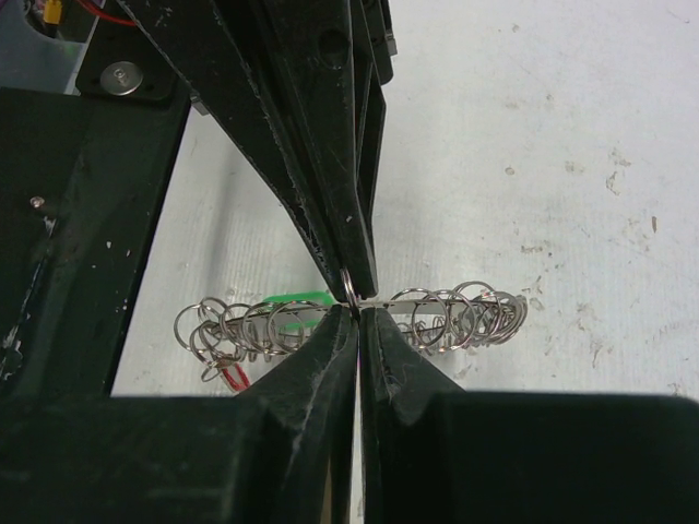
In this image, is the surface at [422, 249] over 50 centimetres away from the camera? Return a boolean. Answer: False
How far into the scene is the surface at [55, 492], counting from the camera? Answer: 3.1 centimetres.
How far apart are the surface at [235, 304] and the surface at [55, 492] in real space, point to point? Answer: 27.2 centimetres.
